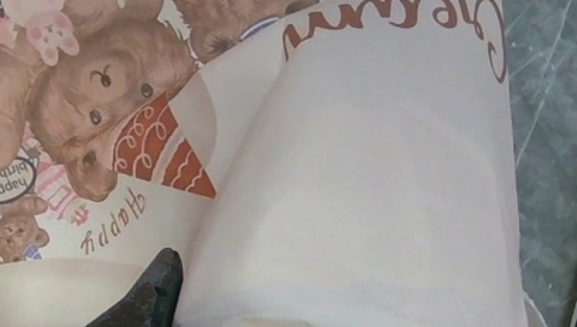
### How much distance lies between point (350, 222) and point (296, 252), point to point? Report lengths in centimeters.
1.6 cm

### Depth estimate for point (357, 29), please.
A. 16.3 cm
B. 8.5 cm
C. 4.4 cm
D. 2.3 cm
A

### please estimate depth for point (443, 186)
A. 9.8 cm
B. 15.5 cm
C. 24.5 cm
B

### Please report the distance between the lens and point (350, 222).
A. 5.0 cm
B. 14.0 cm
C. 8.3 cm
B

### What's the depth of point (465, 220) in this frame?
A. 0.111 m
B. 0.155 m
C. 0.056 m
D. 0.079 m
B

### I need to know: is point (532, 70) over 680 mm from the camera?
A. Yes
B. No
B

